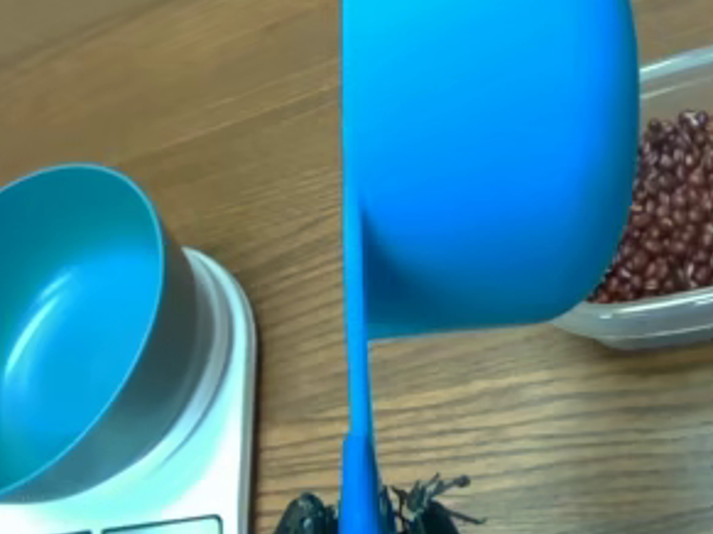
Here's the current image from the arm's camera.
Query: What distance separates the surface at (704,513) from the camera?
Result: Looks like 0.312 metres.
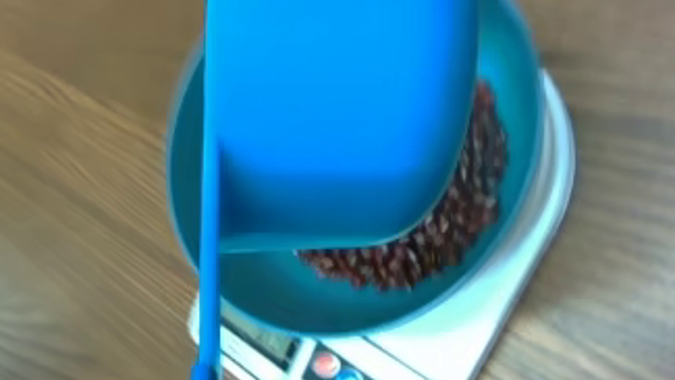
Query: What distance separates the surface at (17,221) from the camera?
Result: Looks like 0.506 metres.
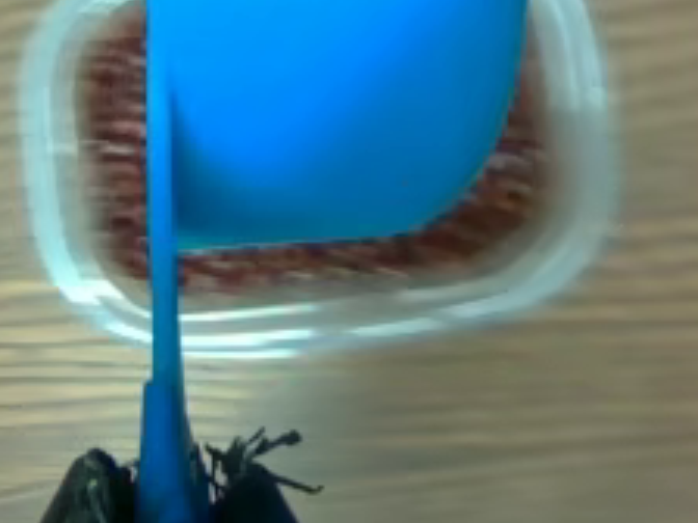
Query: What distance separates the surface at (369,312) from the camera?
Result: Looks like 0.323 metres.
